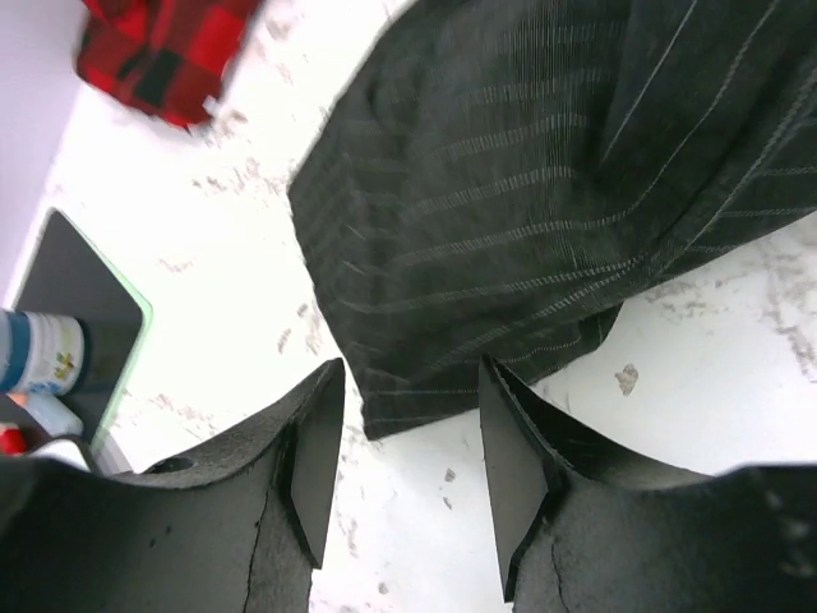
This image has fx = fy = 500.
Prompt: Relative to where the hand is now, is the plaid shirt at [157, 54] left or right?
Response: Left

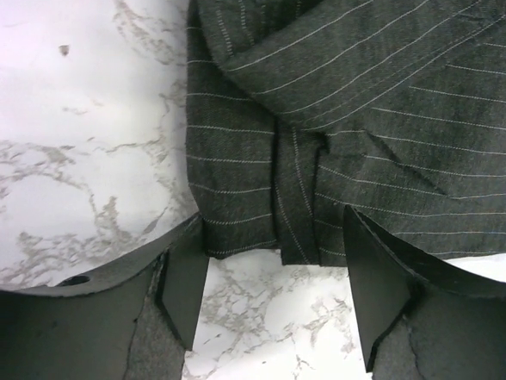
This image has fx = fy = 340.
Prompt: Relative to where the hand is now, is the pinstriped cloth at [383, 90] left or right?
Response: Right

